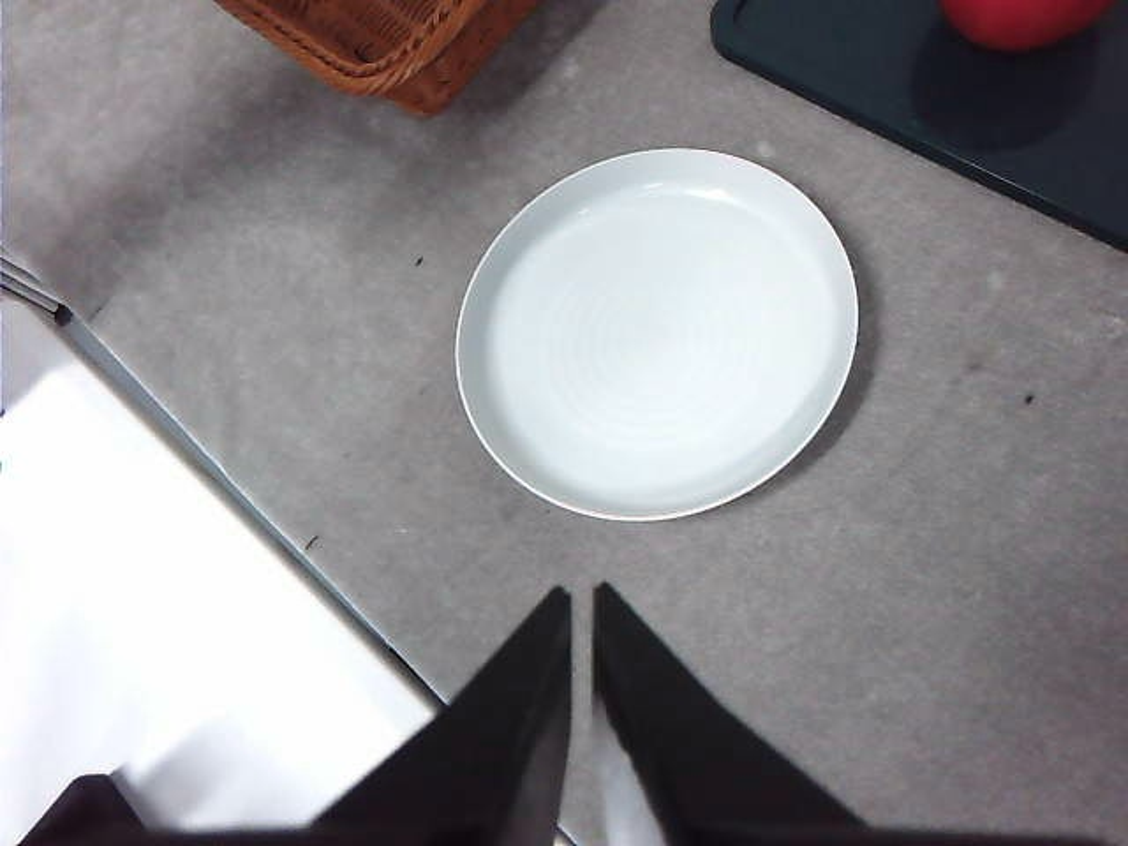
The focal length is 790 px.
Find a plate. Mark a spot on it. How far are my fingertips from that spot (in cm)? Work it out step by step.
Where the fingertips would meet: at (584, 611), depth: about 12.3 cm
Plate: at (658, 332), depth: about 37.5 cm
Ahead = object depth - fingertip depth = 37.5 - 12.3 = 25.2 cm
Right of the fingertips: about 3.7 cm
Down from the fingertips: about -7.2 cm
Distance = sqrt(ahead^2 + right^2 + down^2) = sqrt(25.2^2 + 3.7^2 + (-7.2)^2) = 26.5 cm
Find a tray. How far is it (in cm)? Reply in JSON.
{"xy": [989, 106], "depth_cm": 36.4}
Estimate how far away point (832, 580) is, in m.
0.32
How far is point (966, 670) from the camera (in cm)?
29.9
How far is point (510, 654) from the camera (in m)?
0.10
